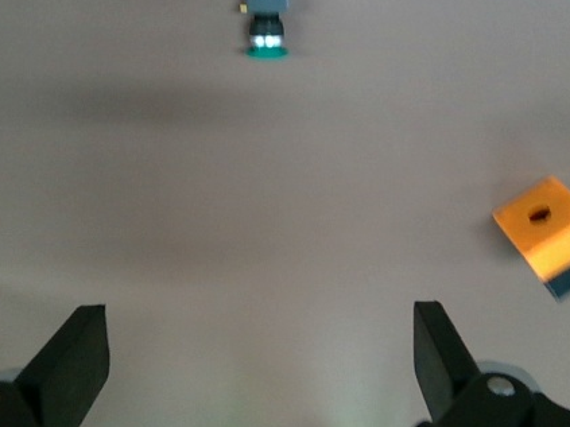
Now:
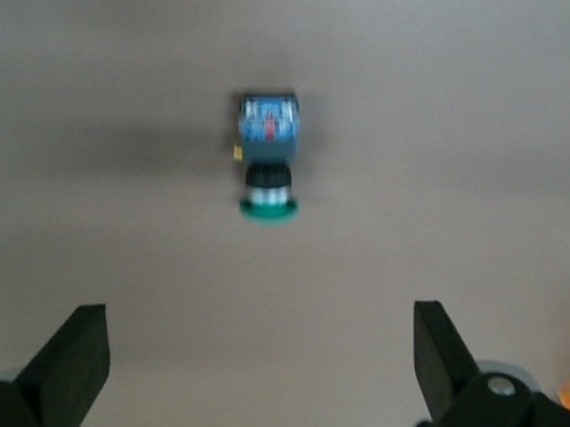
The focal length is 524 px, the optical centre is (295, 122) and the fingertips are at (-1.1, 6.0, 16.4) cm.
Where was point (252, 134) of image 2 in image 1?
out of view
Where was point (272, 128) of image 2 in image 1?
out of view
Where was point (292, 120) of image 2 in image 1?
out of view
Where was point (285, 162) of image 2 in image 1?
[278, 15]
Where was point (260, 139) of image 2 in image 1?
out of view
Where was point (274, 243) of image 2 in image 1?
[270, 81]
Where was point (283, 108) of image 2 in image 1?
out of view
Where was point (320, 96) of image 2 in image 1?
out of view
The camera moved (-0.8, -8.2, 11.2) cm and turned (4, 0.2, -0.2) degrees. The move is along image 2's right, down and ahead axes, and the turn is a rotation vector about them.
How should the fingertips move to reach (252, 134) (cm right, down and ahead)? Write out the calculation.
Match in image 1: out of view, so can't triangulate
Depth by eye ≈ 30.7 cm
Right of the camera = (x - centre x) · depth / focal length = (252 - 295) · 30.7 / 524 = -2.5 cm
Down from the camera = (y - centre y) · depth / focal length = (134 - 122) · 30.7 / 524 = 0.7 cm
From the fingertips = (right, down, depth) - fingertips = (-2.5, 0.7, 30.7) - (-1.1, 6.0, 16.4) = (-1.4, -5.3, 14.3) cm
Between the fingers? no
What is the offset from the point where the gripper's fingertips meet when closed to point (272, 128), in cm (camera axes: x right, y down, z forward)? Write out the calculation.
Match in image 1: out of view, so can't triangulate
Depth by eye ≈ 30.6 cm
Right of the camera = (x - centre x) · depth / focal length = (272 - 295) · 30.6 / 524 = -1.3 cm
Down from the camera = (y - centre y) · depth / focal length = (128 - 122) · 30.6 / 524 = 0.4 cm
From the fingertips = (right, down, depth) - fingertips = (-1.3, 0.4, 30.6) - (-1.1, 6.0, 16.4) = (-0.2, -5.6, 14.2) cm
Between the fingers? no
